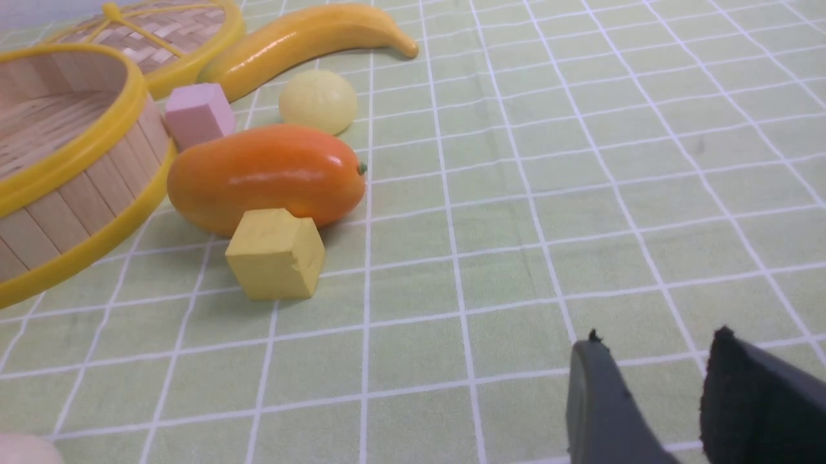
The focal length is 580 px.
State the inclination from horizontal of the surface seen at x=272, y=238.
8°
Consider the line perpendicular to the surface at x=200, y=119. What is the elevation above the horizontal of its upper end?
15°
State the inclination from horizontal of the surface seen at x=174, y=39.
8°
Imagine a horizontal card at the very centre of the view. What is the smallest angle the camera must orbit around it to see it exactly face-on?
49°
